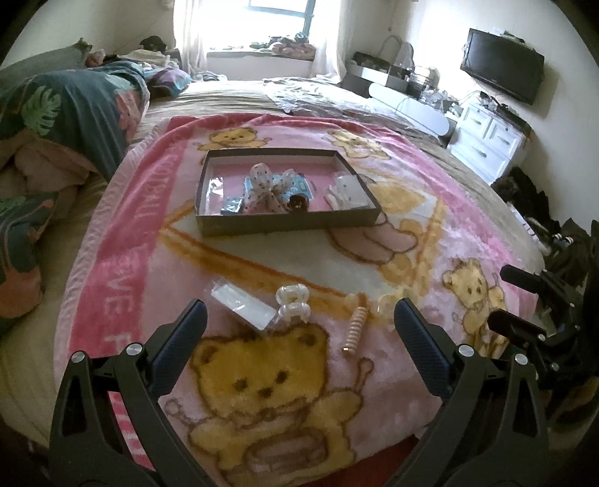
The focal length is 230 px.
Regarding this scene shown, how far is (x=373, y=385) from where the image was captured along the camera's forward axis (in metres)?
0.20

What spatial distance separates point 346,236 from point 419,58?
265.8 centimetres

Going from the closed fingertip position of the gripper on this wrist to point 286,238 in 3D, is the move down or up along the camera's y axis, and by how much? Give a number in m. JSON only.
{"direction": "up", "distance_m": 0.035}

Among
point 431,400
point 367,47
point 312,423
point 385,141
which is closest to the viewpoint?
point 312,423

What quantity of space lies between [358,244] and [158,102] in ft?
3.84

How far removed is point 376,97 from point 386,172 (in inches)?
81.90

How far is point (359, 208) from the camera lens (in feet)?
1.19

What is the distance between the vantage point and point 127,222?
0.32m

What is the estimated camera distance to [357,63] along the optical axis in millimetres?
2269

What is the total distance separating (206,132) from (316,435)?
2.365 feet

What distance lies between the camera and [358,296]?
269 millimetres

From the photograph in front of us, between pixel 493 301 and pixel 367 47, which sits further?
pixel 367 47

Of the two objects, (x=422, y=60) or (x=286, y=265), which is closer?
(x=286, y=265)

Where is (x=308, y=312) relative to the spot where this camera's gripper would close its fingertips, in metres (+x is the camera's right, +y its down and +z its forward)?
(0.010, 0.043, 0.107)

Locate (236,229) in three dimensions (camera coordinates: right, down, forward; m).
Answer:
(-0.092, -0.014, 0.331)

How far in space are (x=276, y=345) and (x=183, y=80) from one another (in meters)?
1.49

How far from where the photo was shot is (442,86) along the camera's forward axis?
1.58m

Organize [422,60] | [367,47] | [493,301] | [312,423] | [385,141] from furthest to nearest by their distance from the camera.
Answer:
[367,47]
[422,60]
[385,141]
[493,301]
[312,423]

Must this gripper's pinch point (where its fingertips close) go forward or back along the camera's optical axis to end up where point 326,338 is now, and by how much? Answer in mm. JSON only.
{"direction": "forward", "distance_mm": 109}

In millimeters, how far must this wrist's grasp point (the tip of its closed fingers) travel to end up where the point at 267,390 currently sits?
132

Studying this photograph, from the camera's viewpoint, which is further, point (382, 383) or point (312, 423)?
point (382, 383)

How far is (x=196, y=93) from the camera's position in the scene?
1004 mm

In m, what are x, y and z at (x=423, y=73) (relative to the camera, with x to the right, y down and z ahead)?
(1.285, -1.711, 1.670)

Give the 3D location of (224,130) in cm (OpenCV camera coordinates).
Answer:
(-22.5, -32.6, 61.2)

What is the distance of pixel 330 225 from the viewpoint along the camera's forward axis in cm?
37.3

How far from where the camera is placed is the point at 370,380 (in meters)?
0.21

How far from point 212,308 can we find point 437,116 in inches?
79.83
